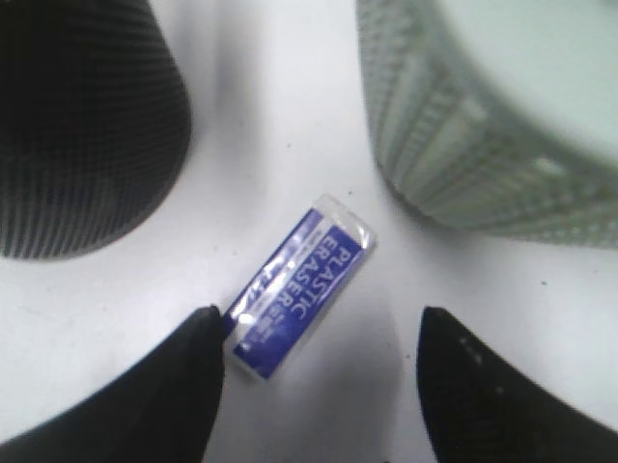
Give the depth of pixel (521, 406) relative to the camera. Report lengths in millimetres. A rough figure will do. 76
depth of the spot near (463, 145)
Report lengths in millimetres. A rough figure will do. 64
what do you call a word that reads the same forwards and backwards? it's called a palindrome.
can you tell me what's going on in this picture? two dark gripper fingers are near a blue-sleeved plastic eraser on a white surface, with a dark rounded object and a pale green ribbed one behind it.
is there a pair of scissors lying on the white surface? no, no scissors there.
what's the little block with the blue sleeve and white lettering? it's a plastic eraser.
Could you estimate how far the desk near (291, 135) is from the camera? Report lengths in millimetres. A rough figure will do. 146
